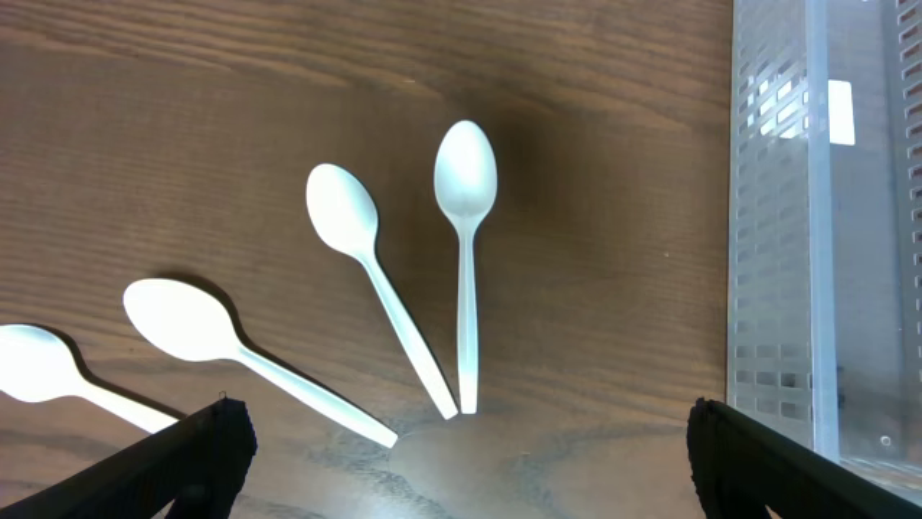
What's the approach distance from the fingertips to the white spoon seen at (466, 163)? 20.5cm.
